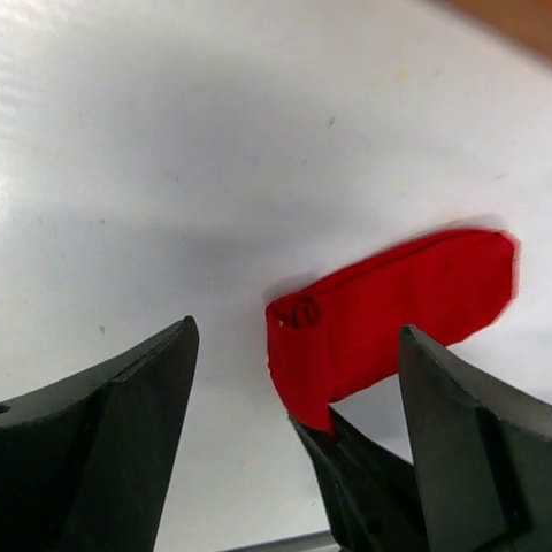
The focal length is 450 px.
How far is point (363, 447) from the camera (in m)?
0.234
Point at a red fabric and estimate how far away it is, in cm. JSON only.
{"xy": [445, 282], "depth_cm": 28.0}
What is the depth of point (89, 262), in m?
0.193
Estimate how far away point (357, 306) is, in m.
0.260
